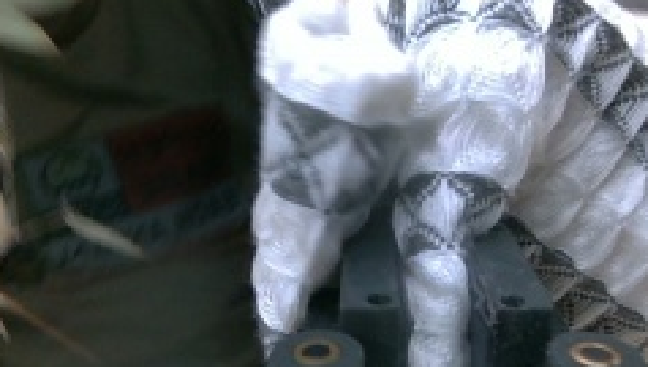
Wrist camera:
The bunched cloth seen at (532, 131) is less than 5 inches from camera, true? yes
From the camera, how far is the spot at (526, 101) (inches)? ~3.4 inches
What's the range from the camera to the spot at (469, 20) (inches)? ~3.4 inches
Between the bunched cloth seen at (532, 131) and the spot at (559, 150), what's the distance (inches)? ~0.4 inches
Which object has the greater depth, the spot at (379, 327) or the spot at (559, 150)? the spot at (559, 150)
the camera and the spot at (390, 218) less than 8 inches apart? yes
